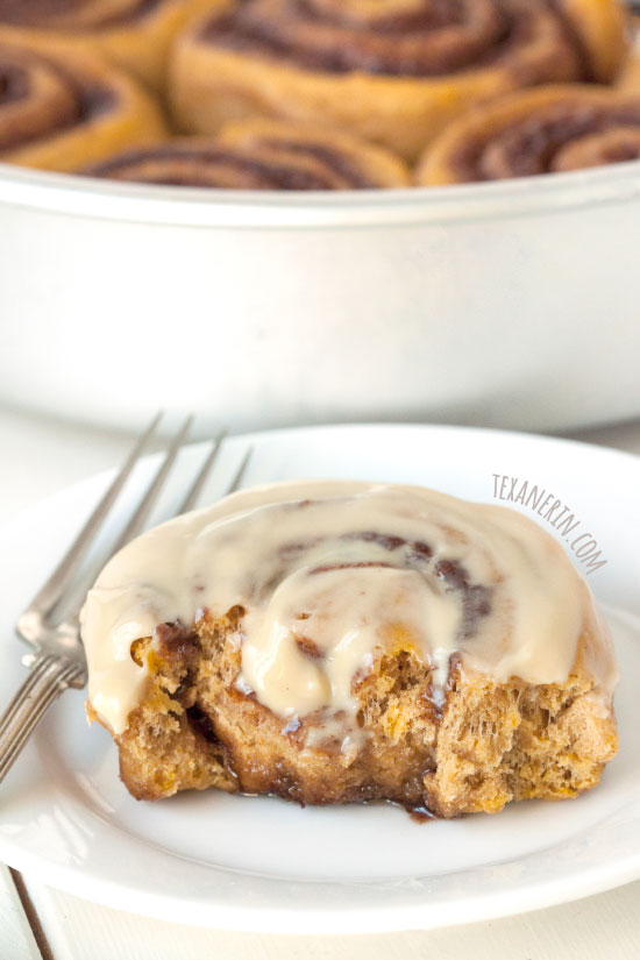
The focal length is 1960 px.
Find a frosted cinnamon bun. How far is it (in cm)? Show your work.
Pixel: (352, 653)
Endpoints: (82, 630), (612, 672)
Size in pixels = √((612 − 82)² + (672 − 630)²) = 532 px
Physical size ≈ 7.8 cm
Depth = focal length × physical size / size in pixels = 1960 × 7.8 / 532 = 28.7 cm
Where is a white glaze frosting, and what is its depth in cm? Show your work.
Pixel: (347, 592)
Endpoints: (86, 602), (589, 592)
Size in pixels = √((589 − 86)² + (602 − 592)²) = 503 px
Physical size ≈ 7.5 cm
Depth = focal length × physical size / size in pixels = 1960 × 7.5 / 503 = 29.2 cm
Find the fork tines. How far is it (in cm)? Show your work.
Pixel: (129, 530)
Endpoints: (18, 630), (222, 432)
Size in pixels = √((222 − 18)² + (630 − 432)²) = 284 px
Physical size ≈ 4.9 cm
Depth = focal length × physical size / size in pixels = 1960 × 4.9 / 284 = 33.8 cm
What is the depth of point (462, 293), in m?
0.370
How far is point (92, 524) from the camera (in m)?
0.344
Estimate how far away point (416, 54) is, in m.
0.482
